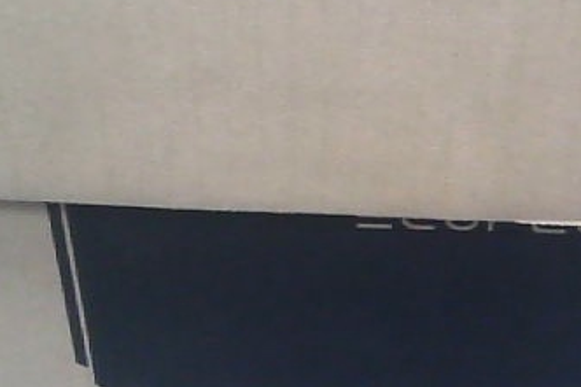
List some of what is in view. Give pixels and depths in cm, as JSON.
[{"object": "brown cardboard box black print", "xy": [252, 216], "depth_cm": 24.0}]
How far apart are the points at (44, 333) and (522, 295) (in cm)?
14.4
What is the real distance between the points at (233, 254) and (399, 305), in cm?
5.1
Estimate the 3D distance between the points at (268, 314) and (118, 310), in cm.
4.4
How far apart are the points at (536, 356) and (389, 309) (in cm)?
4.9
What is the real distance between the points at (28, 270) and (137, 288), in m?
0.031
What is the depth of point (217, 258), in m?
0.247
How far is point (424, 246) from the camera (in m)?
0.246
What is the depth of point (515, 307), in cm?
25.5
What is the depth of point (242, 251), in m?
0.245
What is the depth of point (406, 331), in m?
0.260
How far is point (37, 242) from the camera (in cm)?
24.2
